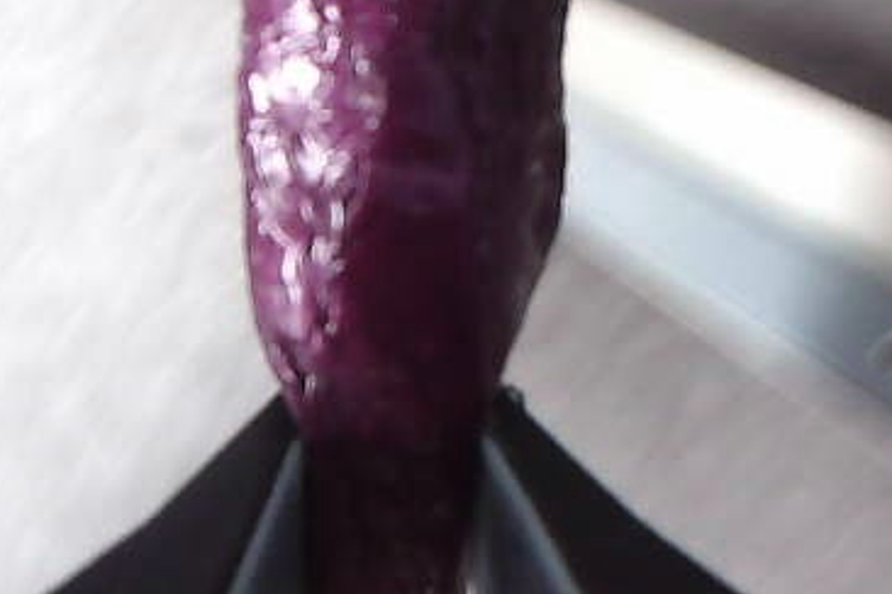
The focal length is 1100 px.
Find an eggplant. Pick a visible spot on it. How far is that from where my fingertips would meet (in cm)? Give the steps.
Where the fingertips would meet: pixel (393, 415), depth ≈ 13.4 cm
Eggplant: pixel (398, 110), depth ≈ 9.8 cm
Forward = object depth - fingertip depth = 9.8 - 13.4 = -3.6 cm
Right of the fingertips ≈ 0.0 cm
Down from the fingertips ≈ -3.4 cm
Distance = sqrt(forward^2 + right^2 + down^2) = sqrt((-3.6)^2 + 0.0^2 + (-3.4)^2) = 5.0 cm
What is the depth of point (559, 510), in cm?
9.9
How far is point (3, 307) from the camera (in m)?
0.454
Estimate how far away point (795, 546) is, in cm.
21.6
